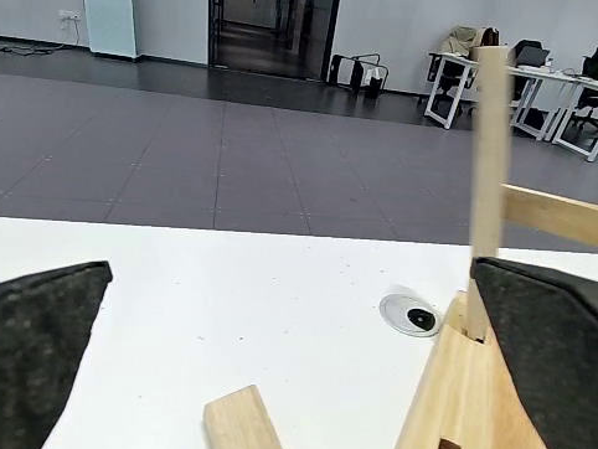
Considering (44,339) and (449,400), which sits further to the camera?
(449,400)

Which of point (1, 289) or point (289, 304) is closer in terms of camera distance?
point (1, 289)

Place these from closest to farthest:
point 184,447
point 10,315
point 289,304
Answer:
point 10,315, point 184,447, point 289,304

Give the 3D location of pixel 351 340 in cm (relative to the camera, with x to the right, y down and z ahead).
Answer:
(4.8, 10.5, 33.0)

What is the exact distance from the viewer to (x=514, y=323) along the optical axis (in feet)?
0.25

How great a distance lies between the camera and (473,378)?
268 mm

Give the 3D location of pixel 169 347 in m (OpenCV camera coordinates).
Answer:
(-0.105, 0.100, 0.300)

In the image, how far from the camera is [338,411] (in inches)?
10.41

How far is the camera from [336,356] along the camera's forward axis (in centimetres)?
31.2

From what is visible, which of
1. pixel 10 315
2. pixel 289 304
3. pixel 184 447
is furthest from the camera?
pixel 289 304

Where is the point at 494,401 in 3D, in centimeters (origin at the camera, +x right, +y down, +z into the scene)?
(14.0, 12.7, 25.2)

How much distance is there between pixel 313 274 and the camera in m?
0.41

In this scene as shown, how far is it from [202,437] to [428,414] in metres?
0.15

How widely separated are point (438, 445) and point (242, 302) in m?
0.21

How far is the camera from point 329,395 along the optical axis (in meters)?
0.28

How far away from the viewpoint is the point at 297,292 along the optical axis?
0.38 metres

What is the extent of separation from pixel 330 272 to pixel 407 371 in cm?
14.2

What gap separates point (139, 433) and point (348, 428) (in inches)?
5.44

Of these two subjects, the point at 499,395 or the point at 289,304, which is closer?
the point at 499,395

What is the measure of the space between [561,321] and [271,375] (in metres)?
0.26

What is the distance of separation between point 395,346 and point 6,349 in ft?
1.02

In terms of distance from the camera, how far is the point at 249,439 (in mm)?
211

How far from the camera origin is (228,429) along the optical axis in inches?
8.43
